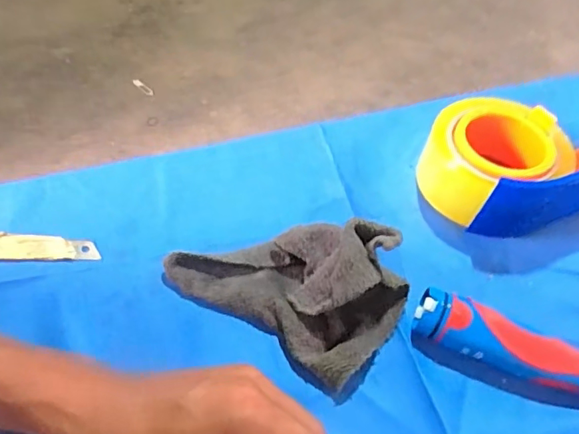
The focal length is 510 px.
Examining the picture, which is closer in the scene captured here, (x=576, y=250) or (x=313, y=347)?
(x=313, y=347)

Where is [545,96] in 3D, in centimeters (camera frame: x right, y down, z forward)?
(23.4, -10.9, 51.0)

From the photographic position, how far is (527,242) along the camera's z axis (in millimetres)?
413

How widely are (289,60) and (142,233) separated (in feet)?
4.00

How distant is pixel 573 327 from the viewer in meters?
0.38

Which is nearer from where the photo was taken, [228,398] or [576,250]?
[228,398]

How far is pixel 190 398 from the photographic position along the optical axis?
0.782 ft

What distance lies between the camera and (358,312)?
0.36m

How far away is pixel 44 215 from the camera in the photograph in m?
0.38

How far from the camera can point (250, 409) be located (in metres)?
0.24

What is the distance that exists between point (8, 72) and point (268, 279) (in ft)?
4.30

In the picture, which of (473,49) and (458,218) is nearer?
(458,218)

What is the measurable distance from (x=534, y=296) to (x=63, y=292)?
339 mm

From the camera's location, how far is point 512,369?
0.34 meters

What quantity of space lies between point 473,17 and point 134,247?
154.9cm

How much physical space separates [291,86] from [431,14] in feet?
1.64

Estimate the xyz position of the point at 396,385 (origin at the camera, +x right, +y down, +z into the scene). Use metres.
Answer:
(0.069, 0.110, 0.333)

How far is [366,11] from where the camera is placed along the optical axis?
1.64 meters

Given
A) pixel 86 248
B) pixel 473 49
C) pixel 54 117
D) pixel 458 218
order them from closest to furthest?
pixel 86 248
pixel 458 218
pixel 54 117
pixel 473 49

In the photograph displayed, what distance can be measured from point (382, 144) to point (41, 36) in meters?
1.34

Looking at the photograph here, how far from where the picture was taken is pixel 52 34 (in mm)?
1458

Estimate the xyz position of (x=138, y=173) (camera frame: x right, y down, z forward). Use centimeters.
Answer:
(-12.3, -3.5, 41.1)

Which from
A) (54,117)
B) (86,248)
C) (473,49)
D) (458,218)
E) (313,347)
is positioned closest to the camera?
(313,347)
